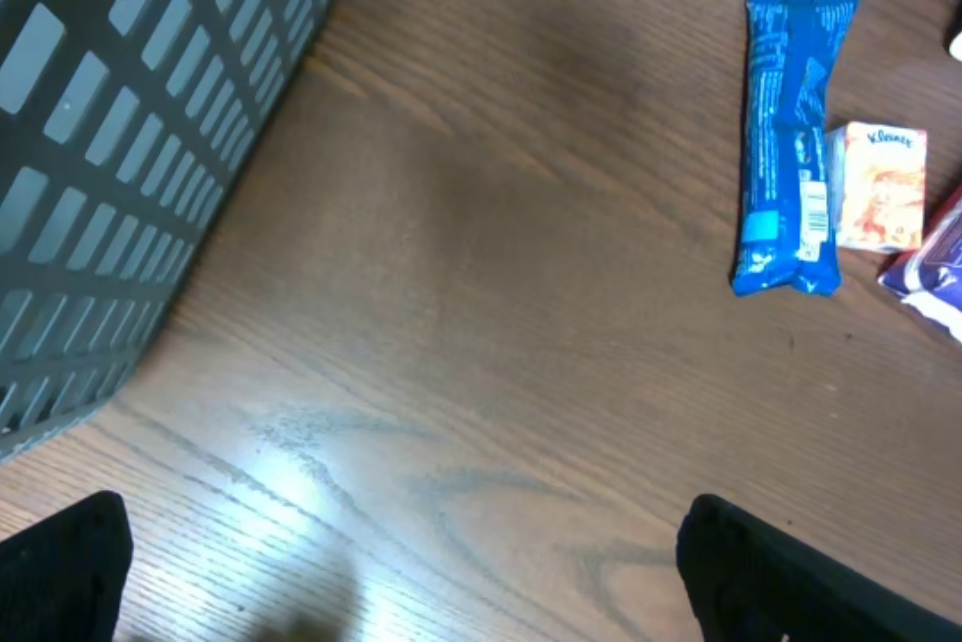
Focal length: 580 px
Query: Does a leftward nudge carry the blue packet near (798, 27) away from the centre or toward the centre of the image?
Result: toward the centre
Query: In photo terms, if a rope tied to the blue packet near (798, 27) is pulled rightwards, does the blue packet near (798, 27) move away from the centre or toward the centre?
Result: away from the centre
